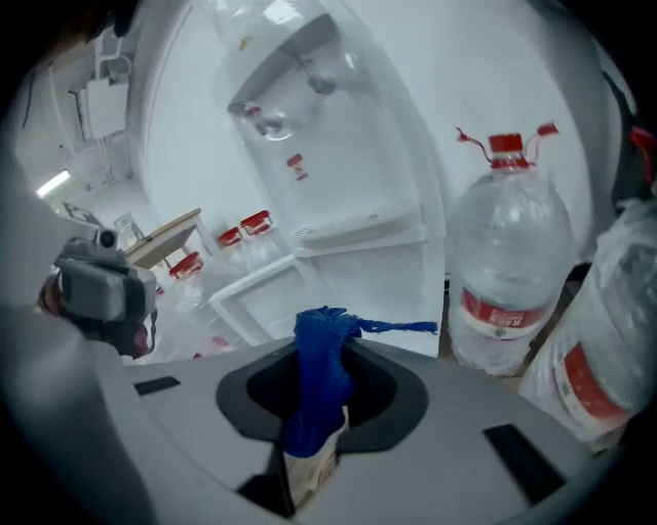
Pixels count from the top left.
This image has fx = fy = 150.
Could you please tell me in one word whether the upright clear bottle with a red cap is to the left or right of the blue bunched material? Right
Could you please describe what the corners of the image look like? The corners are dark, as if seen through a wide fisheye lens.
If I drew a straight line from the spot at pixel (417, 263) to the spot at pixel (341, 154), how long would it be in inches? 9.4 in
How long would a straight line from the blue cloth at (320, 374) to the spot at pixel (374, 296) be in inches? 13.6 in
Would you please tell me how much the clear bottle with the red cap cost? Sorry, the photo can't show that.
